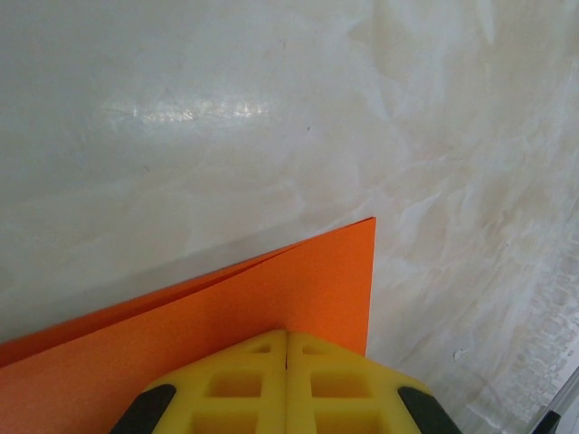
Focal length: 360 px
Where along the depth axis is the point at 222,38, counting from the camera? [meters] 0.061 m
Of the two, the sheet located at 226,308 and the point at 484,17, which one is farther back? The point at 484,17
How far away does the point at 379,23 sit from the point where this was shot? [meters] 0.081 m
